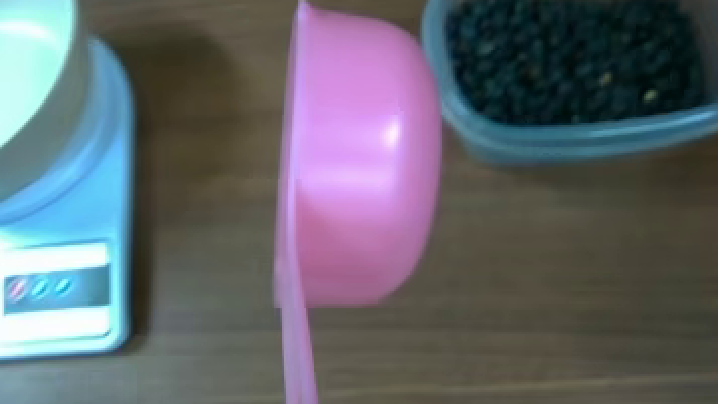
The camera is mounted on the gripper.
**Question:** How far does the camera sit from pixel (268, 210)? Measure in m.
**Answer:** 0.388 metres

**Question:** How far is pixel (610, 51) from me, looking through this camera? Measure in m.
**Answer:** 0.366 metres

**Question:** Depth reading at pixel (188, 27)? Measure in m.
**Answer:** 0.438 metres

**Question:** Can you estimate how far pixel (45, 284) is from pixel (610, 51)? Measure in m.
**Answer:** 0.340 metres

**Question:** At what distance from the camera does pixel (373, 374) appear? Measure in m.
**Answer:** 0.351 metres

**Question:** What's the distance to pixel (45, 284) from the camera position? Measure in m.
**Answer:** 0.357 metres

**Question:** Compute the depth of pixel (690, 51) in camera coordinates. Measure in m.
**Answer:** 0.369 metres

